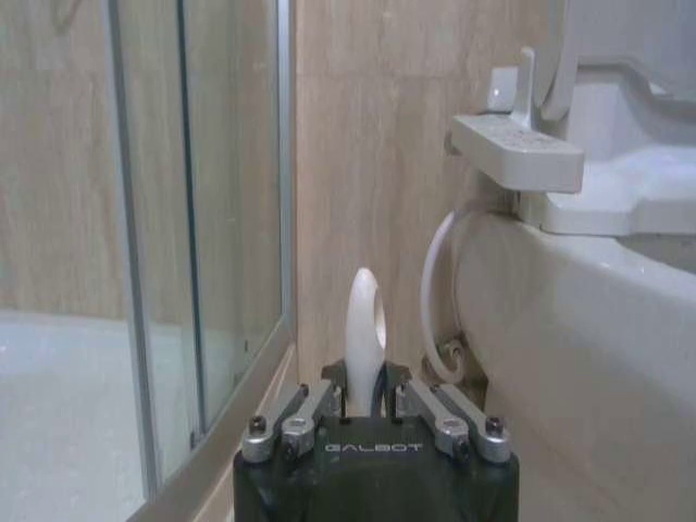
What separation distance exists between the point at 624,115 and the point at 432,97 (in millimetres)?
329

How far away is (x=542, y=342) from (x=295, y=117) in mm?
541

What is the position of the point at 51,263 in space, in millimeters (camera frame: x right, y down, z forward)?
(-681, -2, 808)

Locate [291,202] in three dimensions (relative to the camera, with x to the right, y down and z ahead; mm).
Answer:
(-116, -95, 718)

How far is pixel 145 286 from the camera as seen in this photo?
364 millimetres

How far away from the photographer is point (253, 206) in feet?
2.169

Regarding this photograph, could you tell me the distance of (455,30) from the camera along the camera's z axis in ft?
2.199

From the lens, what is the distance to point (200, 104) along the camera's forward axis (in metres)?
0.463

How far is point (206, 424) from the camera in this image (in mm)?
487

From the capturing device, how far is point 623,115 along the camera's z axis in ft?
1.383

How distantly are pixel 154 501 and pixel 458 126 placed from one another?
0.496 metres

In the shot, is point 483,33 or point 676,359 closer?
point 676,359

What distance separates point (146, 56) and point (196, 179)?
14.2cm

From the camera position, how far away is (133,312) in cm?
34.1

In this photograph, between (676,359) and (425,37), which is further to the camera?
(425,37)

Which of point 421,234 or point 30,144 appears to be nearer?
point 421,234

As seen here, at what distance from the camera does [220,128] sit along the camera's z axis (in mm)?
525

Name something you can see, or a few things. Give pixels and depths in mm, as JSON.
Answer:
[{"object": "toilet brush", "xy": [365, 327], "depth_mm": 191}]
